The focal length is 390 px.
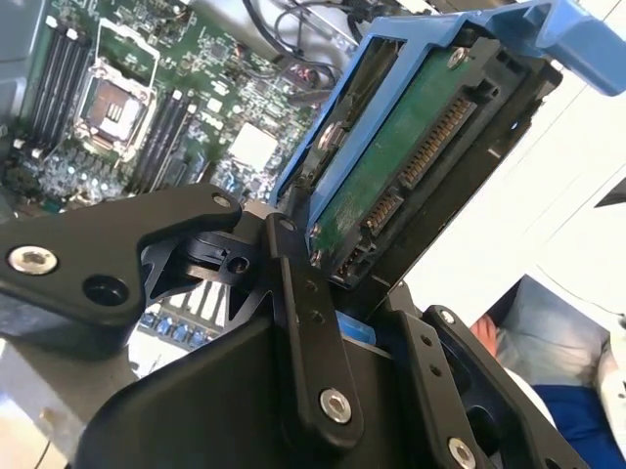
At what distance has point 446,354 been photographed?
11.3 cm

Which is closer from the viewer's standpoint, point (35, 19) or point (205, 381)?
point (205, 381)

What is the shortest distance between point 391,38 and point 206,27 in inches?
13.63

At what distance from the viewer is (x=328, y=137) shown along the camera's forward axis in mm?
166

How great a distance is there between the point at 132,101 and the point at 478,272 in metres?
0.552

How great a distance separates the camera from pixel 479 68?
91 millimetres

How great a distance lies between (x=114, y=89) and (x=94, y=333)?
46.4 centimetres

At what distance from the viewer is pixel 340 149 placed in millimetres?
146

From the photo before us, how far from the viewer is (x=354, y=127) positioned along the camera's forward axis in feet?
0.471

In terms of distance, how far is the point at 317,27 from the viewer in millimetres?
432

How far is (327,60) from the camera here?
44.7 centimetres

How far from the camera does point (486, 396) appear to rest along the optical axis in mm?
99

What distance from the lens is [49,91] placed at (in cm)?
44.3

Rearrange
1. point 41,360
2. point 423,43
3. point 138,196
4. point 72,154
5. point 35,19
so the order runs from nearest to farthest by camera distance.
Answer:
1. point 41,360
2. point 138,196
3. point 423,43
4. point 35,19
5. point 72,154

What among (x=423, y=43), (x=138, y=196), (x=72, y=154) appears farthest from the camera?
(x=72, y=154)

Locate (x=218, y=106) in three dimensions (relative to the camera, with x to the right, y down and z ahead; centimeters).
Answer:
(-10.9, -15.0, 45.6)

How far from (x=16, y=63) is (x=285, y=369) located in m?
0.499

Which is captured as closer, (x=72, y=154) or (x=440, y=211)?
(x=440, y=211)

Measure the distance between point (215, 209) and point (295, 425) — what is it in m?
0.061

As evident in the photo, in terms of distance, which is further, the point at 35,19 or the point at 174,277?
the point at 35,19

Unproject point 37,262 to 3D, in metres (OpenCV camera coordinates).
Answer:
(-0.046, 0.005, 0.064)

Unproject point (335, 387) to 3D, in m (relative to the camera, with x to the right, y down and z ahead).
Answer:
(0.004, 0.028, 0.070)

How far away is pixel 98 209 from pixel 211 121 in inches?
16.13
